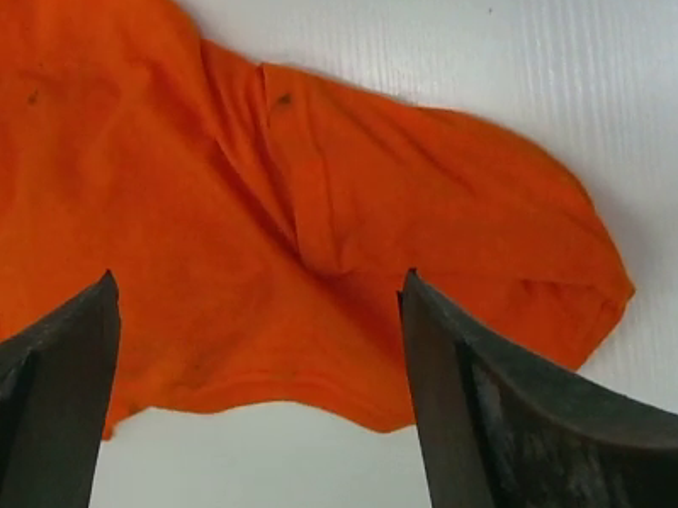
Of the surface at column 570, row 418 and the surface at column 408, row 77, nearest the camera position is the surface at column 570, row 418.
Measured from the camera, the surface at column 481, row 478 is nine centimetres away.
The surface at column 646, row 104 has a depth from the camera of twenty-nine centimetres.
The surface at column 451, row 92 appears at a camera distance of thirty-two centimetres.
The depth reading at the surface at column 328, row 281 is thirty-six centimetres.
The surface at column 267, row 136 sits thirty-three centimetres from the camera.
